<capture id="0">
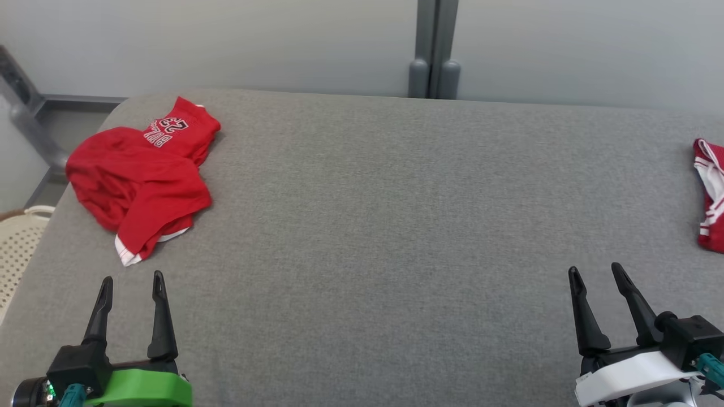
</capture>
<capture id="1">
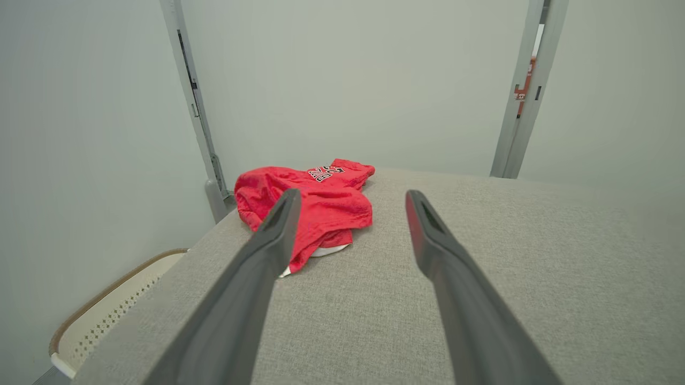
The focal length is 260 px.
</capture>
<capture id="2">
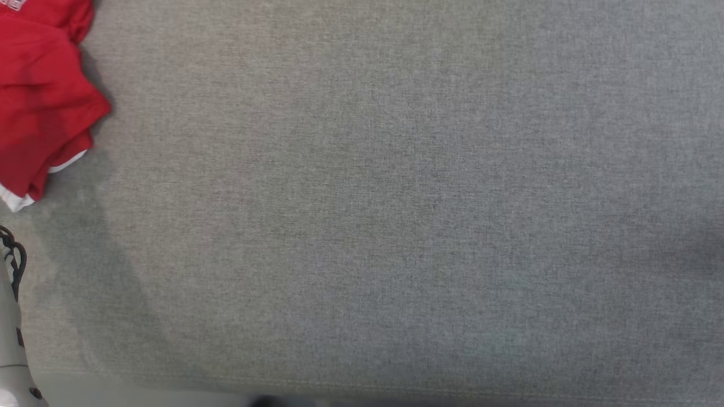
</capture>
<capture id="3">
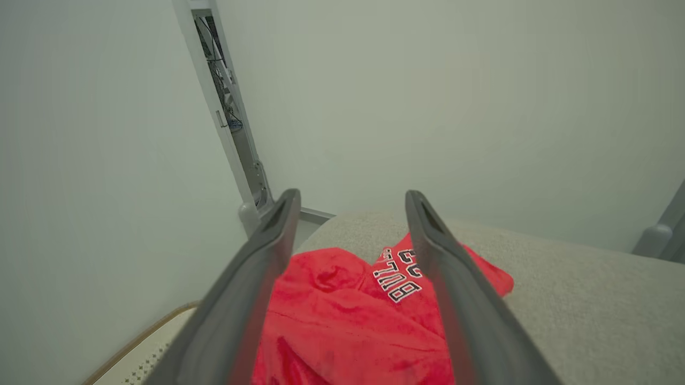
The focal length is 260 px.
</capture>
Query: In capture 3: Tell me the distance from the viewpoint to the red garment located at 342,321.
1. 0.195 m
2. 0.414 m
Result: 1
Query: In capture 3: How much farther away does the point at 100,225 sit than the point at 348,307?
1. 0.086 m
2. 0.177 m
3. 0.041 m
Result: 2
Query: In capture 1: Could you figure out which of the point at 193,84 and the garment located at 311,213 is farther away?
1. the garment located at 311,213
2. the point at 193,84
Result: 2
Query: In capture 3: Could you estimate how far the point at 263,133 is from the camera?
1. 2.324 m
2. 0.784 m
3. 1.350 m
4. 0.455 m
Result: 2
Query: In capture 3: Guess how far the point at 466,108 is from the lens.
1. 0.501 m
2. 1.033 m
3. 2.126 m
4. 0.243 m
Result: 1
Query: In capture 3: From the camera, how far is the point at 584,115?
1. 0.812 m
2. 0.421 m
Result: 2
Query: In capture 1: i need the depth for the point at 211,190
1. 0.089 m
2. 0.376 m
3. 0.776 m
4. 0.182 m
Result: 3
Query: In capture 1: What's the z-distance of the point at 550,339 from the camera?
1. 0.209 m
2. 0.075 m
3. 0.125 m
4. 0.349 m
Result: 1
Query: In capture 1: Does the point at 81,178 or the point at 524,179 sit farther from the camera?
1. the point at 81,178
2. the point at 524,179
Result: 2
